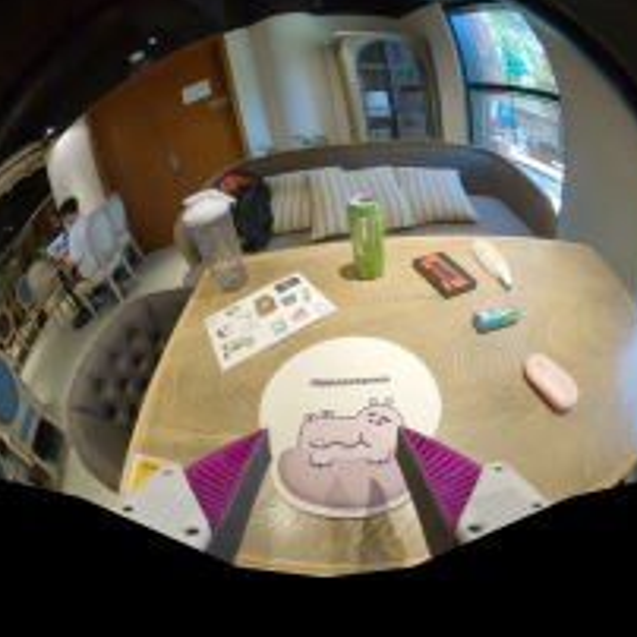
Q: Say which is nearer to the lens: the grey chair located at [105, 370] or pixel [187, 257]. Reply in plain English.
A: In this photo, of the grey chair located at [105, 370] and pixel [187, 257], the one closer to the camera is the grey chair located at [105, 370].
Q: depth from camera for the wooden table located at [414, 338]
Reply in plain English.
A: The wooden table located at [414, 338] appears at a camera distance of 39.1 cm.
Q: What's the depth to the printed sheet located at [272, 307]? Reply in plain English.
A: The printed sheet located at [272, 307] appears at a camera distance of 50.1 cm.
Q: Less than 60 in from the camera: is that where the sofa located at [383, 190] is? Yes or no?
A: Yes.
